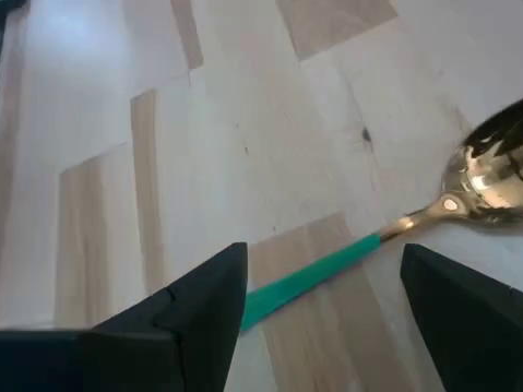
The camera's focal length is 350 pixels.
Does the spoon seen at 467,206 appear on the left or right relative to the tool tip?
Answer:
It's right for the spoon seen at 467,206.
